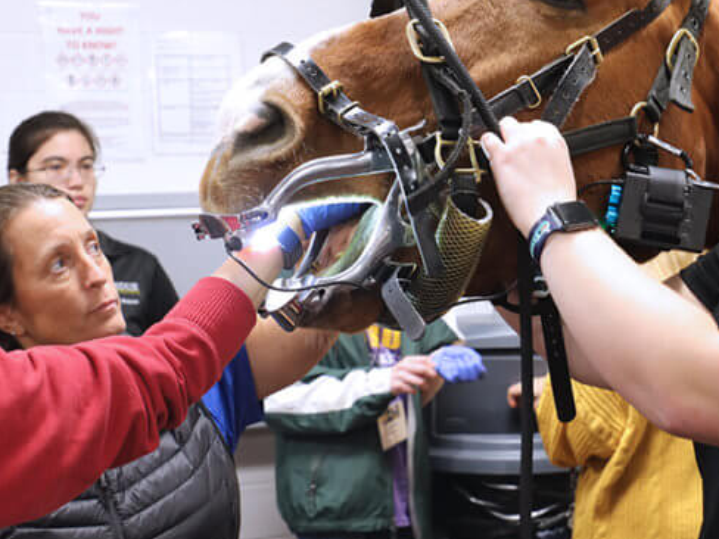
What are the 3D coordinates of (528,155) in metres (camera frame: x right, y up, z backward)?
(0.16, 0.11, -1.08)

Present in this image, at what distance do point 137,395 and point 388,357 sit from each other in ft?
6.59

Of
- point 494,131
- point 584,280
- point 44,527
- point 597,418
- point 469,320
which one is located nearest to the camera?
point 584,280

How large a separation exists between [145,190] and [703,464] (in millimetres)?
2599

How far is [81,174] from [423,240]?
6.70ft

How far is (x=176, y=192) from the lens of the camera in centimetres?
353

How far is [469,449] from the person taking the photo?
307 cm

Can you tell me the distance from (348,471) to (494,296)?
5.66 feet

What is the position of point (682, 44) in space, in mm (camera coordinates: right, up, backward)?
(369, 255, -1329)

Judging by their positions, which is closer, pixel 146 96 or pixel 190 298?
pixel 190 298

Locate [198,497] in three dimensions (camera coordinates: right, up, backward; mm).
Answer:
(-224, -316, -1592)

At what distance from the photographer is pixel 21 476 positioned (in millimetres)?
1034

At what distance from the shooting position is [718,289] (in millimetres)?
1292

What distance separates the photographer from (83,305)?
1674 mm

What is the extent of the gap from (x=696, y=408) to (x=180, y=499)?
0.86 meters

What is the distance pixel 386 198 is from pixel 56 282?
2.19ft

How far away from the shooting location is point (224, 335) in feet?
4.09

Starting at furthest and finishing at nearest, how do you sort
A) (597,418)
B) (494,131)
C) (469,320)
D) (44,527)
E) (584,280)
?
(469,320)
(597,418)
(44,527)
(494,131)
(584,280)

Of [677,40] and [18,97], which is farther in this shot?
[18,97]

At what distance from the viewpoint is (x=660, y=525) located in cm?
213

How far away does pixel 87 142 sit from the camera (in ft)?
10.2

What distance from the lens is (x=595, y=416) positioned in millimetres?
2217

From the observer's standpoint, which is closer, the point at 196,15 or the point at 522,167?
the point at 522,167
